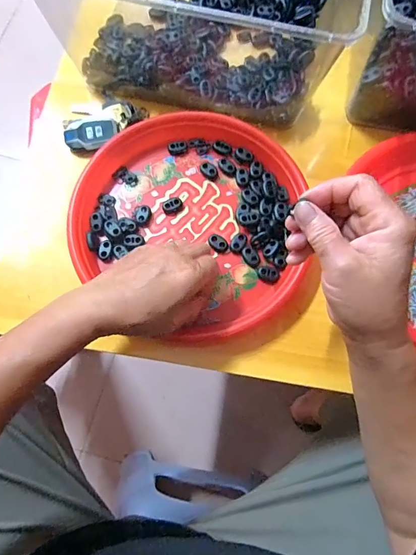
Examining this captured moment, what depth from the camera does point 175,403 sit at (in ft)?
2.639

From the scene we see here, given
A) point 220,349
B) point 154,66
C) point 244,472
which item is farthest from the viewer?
point 244,472

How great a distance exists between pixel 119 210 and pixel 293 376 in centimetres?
24.3

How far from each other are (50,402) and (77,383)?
32.0cm

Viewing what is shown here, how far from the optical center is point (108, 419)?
82.9 centimetres

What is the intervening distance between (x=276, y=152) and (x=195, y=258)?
0.159 m

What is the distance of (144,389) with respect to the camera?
0.806 m

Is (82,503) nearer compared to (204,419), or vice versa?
(82,503)

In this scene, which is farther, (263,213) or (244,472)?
(244,472)

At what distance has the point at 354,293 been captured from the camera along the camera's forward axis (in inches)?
9.89

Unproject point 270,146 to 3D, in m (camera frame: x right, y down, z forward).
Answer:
(0.065, -0.138, 0.410)

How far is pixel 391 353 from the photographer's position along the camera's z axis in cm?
26.6

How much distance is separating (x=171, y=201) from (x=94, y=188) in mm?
82

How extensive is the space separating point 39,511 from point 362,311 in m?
0.385

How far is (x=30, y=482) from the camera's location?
0.408 metres

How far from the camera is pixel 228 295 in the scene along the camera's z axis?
0.386 meters

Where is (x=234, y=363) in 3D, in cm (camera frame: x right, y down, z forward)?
(2.5, 8.2, 37.3)

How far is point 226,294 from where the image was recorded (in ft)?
1.266

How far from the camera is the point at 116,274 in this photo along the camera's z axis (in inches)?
11.92

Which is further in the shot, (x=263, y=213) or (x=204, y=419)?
(x=204, y=419)

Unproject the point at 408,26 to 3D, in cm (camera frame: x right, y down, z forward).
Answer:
(15.8, -19.8, 30.9)

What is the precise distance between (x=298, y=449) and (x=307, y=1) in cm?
75.6

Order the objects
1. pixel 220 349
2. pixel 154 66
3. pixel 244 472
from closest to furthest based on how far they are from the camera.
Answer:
1. pixel 220 349
2. pixel 154 66
3. pixel 244 472
